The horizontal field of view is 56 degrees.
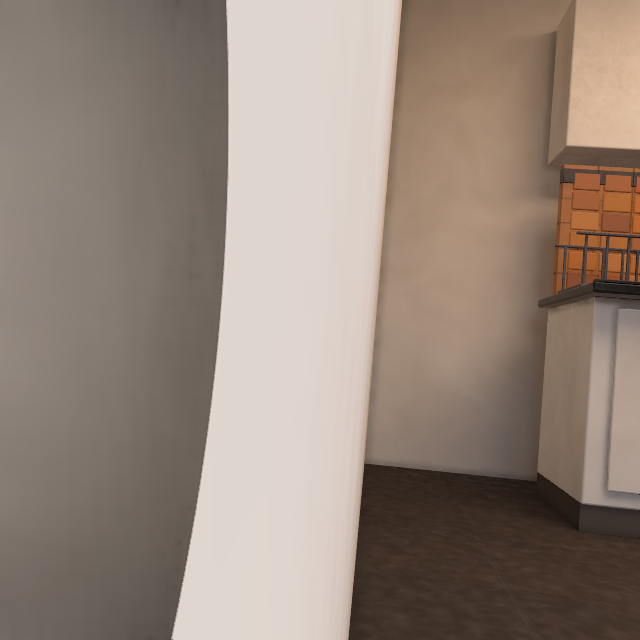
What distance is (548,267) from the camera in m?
3.14

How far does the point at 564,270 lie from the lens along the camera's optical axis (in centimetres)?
259.9

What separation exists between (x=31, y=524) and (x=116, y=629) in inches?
3.40

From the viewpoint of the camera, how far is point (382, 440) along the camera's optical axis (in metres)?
3.17

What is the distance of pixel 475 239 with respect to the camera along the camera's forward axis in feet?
10.44

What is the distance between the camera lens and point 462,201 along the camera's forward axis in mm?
3198

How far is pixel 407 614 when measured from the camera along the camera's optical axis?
4.441ft

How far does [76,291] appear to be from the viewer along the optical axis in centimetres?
17.1

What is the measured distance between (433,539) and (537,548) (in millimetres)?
335

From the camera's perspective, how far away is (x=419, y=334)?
3179 mm

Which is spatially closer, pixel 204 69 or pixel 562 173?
pixel 204 69

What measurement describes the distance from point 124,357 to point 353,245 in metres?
0.13

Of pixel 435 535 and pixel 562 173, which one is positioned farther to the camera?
pixel 562 173

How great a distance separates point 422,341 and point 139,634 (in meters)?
3.00

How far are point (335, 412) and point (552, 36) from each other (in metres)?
3.68

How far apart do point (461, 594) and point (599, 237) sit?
1.95 m

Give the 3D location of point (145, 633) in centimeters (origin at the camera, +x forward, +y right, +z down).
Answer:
(25.1, -7.3, 13.1)

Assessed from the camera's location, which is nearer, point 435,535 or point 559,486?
point 435,535

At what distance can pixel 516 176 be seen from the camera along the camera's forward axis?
318.0 cm

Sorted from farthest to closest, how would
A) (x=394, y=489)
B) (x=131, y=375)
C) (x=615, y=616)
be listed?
(x=394, y=489)
(x=615, y=616)
(x=131, y=375)

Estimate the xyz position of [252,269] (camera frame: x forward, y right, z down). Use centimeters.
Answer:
(2.4, -0.3, -0.2)

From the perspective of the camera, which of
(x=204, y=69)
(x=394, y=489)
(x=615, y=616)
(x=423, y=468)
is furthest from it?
(x=423, y=468)

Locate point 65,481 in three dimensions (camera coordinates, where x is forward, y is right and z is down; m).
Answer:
(0.173, -0.073, 0.046)
